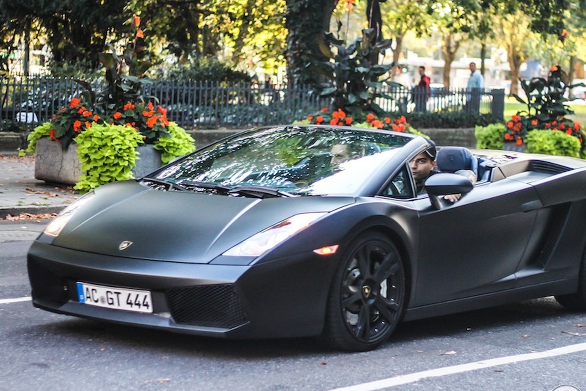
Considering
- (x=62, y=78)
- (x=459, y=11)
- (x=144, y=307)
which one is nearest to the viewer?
(x=144, y=307)

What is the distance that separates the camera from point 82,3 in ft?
97.0

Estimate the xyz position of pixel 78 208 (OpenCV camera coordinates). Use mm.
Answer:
(-1219, 76, 6331)

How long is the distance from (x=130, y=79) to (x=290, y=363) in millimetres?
9901

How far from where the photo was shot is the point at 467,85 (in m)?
31.0

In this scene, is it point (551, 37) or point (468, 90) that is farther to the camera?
point (551, 37)

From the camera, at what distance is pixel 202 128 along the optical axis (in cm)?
2397

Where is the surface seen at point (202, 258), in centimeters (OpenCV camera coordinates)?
(-45, 31, 554)

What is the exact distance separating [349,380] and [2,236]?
635 centimetres

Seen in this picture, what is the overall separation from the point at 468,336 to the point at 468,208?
2.57ft

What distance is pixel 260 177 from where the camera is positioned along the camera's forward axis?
21.2 ft

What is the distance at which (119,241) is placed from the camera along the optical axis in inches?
228

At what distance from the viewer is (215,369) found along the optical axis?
18.1 ft

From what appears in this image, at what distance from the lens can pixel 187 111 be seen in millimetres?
23456

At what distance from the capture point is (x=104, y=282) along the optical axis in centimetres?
564

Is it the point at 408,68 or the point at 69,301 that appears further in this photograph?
the point at 408,68

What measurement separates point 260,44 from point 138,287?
33.3 m

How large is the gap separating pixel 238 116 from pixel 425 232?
59.9 feet

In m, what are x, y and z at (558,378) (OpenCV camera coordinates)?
(1.37, 0.94, 5.75)

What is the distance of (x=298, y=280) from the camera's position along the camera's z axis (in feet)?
18.4

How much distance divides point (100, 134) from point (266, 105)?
11.1 m

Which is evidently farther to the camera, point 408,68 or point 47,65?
point 408,68

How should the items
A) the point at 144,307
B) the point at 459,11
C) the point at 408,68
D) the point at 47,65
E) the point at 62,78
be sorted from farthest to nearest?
1. the point at 408,68
2. the point at 459,11
3. the point at 47,65
4. the point at 62,78
5. the point at 144,307
